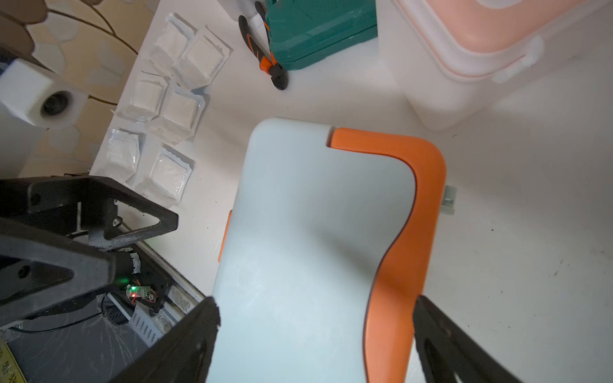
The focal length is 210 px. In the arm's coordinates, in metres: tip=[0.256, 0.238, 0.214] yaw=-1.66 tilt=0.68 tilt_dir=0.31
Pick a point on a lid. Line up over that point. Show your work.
Lid: at (477, 35)
Going straight down, the gripper lands at: (335, 280)
Error right in the picture ≈ 0.095 m
Error up in the picture ≈ 0.151 m
Picture right, in the arm's axes = (cos(yaw), sin(yaw)) = (cos(-1.66), sin(-1.66)) = (-0.089, -0.996)
Picture up, in the arm's axes = (-sin(yaw), cos(yaw)) = (0.996, -0.089)
Move = error right × picture right + error up × picture up = 0.095 × (-0.089, -0.996) + 0.151 × (0.996, -0.089) = (0.142, -0.108) m
Target = tip + move = (0.256, 0.238) + (0.142, -0.108) = (0.398, 0.130) m
Distance to move = √(0.142² + (-0.108)²) = 0.178 m
Lined up to begin with (within 0.02 m)? 0.178 ≥ 0.02, so no
